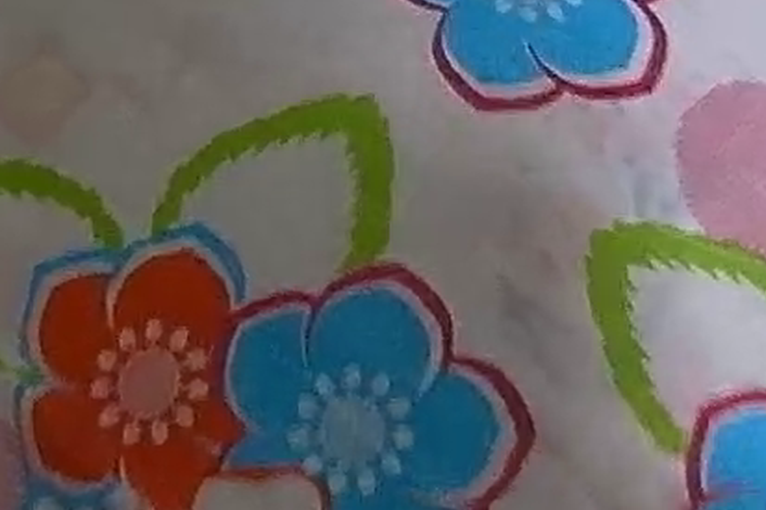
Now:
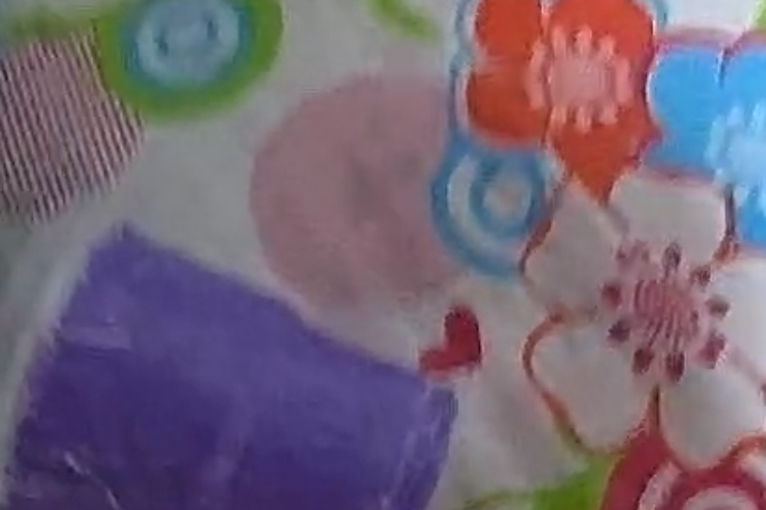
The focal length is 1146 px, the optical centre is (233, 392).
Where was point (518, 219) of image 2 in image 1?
out of view
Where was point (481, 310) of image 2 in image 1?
out of view
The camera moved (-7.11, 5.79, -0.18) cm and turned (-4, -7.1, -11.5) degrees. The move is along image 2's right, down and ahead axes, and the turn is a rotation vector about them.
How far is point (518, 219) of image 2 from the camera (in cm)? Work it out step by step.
In image 1: out of view, so can't triangulate
Depth by eye ≈ 26.3 cm
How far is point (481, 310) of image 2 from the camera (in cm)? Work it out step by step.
In image 1: out of view, so can't triangulate
Depth by eye ≈ 25.8 cm
